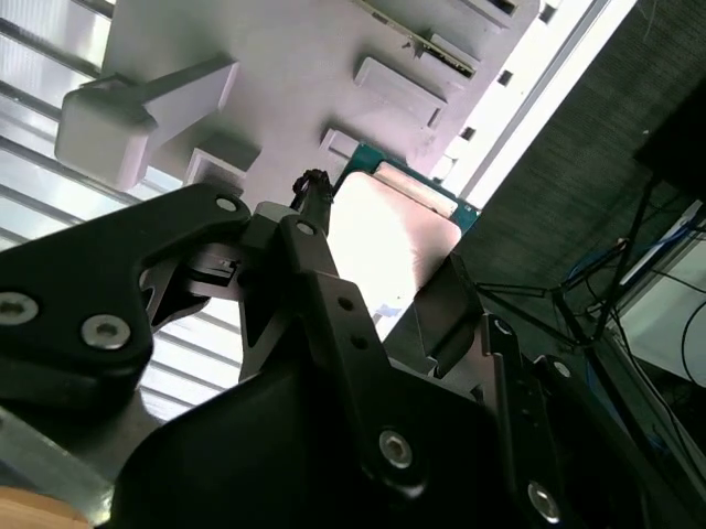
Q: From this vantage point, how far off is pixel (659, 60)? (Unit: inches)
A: approx. 38.8 in
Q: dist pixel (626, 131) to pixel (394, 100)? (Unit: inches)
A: approx. 42.1 in
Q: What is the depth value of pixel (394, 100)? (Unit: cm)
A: approx. 26.1 cm
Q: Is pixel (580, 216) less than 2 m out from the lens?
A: yes
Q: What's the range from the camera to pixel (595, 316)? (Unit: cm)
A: approx. 133.3 cm
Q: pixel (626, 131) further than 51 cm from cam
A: yes
